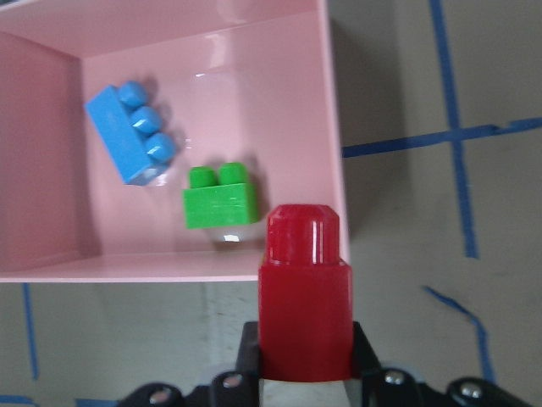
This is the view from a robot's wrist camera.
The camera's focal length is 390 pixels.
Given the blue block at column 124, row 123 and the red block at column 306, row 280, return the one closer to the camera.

red block

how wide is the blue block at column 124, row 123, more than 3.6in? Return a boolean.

False

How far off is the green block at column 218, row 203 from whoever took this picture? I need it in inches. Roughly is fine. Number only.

14

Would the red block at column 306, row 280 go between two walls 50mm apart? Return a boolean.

True

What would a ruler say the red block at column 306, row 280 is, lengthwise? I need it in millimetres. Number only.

61

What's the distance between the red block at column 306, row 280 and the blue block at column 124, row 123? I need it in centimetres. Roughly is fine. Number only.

31

